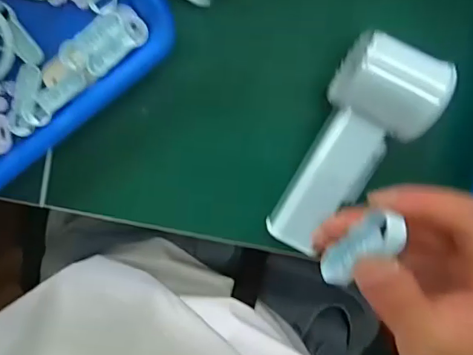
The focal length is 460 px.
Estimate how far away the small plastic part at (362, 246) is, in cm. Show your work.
Edges: (326, 283), (401, 216)
Physical size ≈ 4.6 cm
Size in pixels = sqrt((401 - 326)^2 + (283 - 216)^2) = 101 px
Distance from the camera = focal length * physical size / size in pixels = 460 * 4.6 / 101 = 21.0 cm
